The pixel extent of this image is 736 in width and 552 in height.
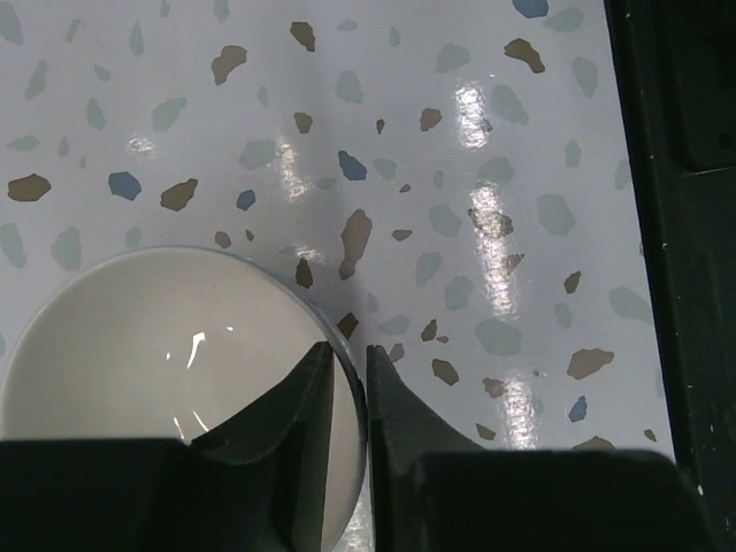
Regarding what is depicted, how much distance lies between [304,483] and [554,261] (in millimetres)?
152

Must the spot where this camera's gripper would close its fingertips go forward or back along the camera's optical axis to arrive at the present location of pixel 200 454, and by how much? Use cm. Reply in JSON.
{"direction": "back", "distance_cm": 10.8}

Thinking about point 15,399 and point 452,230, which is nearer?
point 15,399

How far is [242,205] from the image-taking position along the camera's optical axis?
0.200 m

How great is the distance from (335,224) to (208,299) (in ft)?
0.205

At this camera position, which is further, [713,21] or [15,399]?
[713,21]

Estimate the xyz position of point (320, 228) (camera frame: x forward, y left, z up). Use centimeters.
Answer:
(19.9, 2.4, 2.3)

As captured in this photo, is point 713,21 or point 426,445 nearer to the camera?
point 426,445

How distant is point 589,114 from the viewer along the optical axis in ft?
0.629

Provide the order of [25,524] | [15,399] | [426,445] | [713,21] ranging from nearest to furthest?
[25,524] → [426,445] → [15,399] → [713,21]

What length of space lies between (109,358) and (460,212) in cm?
15.1

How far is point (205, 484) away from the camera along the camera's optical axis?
0.136ft

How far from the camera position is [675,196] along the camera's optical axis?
189 millimetres

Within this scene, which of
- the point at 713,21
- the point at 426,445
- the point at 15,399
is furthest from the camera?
the point at 713,21

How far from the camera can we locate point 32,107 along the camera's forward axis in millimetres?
203

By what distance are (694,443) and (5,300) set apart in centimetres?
31.6

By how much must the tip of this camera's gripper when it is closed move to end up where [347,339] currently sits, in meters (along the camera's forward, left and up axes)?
(0.051, 0.004, -0.002)

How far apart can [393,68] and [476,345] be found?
0.127 meters

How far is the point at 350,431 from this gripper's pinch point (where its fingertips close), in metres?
0.028

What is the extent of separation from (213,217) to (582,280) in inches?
6.50

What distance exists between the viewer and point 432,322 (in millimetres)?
197

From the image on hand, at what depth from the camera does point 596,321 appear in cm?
19.4

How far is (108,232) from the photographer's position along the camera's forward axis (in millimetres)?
203

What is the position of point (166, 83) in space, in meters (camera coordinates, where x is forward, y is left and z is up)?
(0.200, 0.094, 0.088)

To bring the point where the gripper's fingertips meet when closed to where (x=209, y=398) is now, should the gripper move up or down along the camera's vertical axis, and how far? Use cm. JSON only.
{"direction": "down", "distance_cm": 2.6}

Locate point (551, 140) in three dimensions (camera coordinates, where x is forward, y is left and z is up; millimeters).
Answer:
(193, -76, 60)

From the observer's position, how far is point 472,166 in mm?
195
